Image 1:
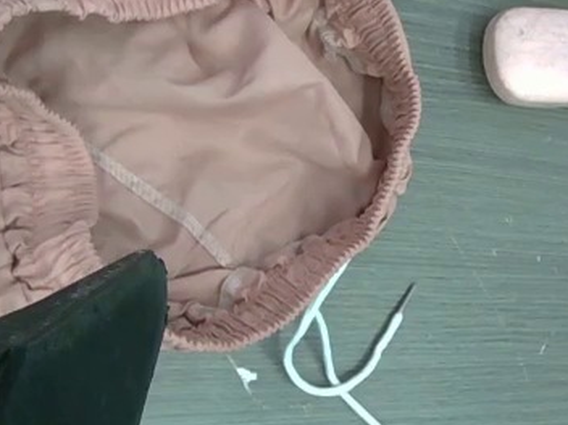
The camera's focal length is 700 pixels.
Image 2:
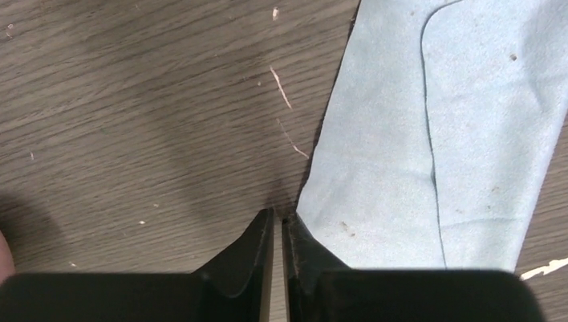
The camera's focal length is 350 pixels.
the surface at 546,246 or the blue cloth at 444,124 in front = blue cloth at 444,124
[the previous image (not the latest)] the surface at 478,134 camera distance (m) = 0.419
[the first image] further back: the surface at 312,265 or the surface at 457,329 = surface at 457,329
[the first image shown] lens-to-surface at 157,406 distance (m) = 0.360
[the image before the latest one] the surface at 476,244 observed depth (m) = 0.416
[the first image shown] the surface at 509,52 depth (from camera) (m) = 0.390
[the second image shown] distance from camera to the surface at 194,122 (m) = 0.135
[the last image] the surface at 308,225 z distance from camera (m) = 0.150
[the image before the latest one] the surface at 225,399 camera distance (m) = 0.369
